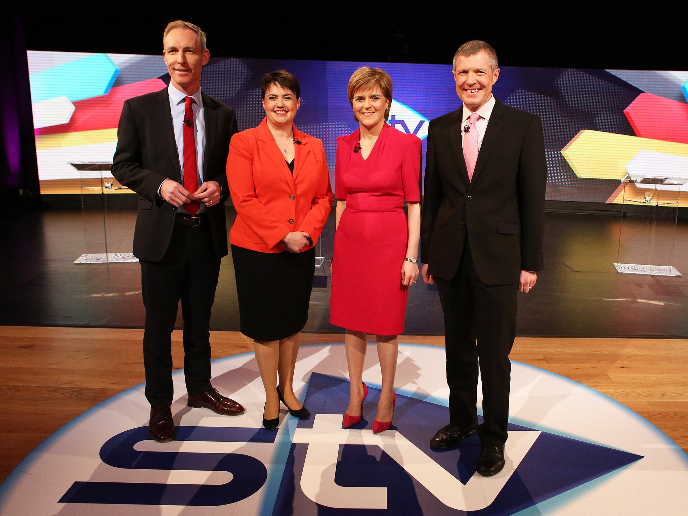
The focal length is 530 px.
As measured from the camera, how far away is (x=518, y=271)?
2254mm

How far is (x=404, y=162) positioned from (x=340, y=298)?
0.72 meters

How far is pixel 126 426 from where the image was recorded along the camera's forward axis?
8.70 ft

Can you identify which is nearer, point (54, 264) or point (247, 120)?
point (54, 264)

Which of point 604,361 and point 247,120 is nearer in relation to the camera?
point 604,361

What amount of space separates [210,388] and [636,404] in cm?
235

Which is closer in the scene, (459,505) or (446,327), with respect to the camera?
(459,505)

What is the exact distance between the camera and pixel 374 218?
2.43 metres

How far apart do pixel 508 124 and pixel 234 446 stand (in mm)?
1865

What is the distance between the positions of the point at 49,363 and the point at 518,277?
2.95m

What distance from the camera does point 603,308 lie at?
4.78m

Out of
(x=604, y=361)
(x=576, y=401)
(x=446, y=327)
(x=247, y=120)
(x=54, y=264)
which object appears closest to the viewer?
(x=446, y=327)

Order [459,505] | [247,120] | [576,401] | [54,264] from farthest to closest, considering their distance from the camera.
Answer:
[247,120] → [54,264] → [576,401] → [459,505]

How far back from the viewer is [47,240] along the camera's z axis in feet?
24.4

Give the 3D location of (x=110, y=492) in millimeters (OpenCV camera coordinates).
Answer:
(-939, 943, 2146)

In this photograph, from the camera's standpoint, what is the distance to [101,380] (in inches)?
126

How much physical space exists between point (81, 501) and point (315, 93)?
322 inches

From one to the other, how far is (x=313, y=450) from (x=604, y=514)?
3.97ft

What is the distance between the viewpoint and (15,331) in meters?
3.99

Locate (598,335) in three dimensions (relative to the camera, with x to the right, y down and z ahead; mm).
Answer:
(1949, 591, 4094)

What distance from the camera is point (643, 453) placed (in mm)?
2449

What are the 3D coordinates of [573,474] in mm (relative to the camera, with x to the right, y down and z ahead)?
(985, 928, 2287)

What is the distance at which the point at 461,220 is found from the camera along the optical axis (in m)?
2.25
